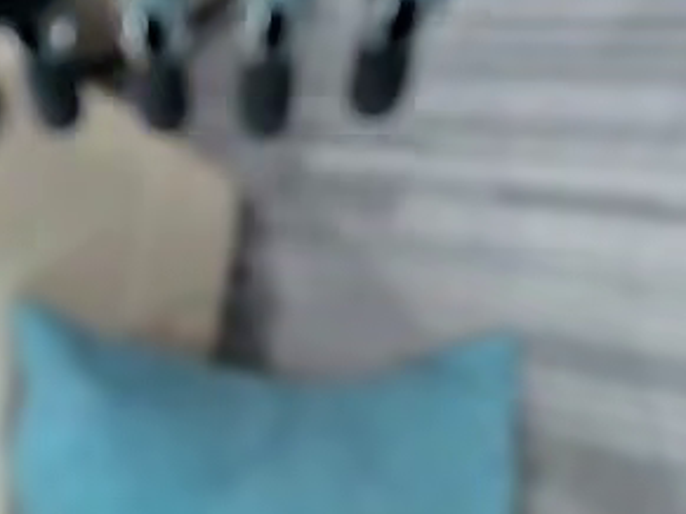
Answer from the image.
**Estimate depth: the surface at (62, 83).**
Maybe 14.3 cm.

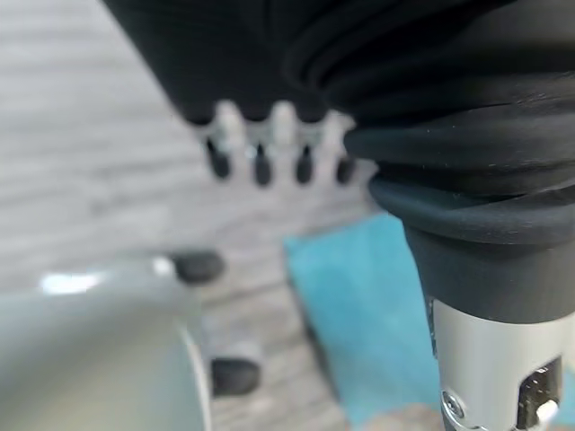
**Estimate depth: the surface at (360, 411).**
Maybe 55.2 cm.

